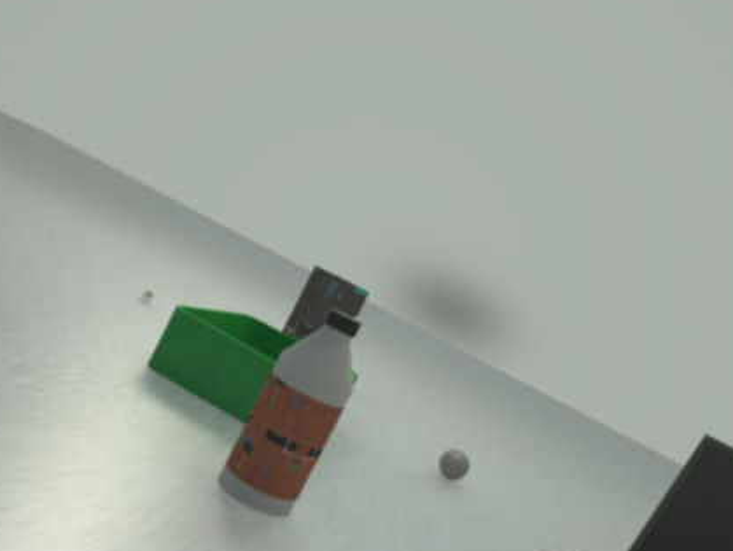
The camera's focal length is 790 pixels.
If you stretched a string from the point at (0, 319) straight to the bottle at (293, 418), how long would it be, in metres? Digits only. 0.356
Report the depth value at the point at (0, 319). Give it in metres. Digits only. 0.786
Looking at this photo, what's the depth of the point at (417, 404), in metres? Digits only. 1.677
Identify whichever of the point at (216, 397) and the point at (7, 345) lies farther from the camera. point at (216, 397)
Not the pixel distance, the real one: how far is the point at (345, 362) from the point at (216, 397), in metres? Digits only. 0.276
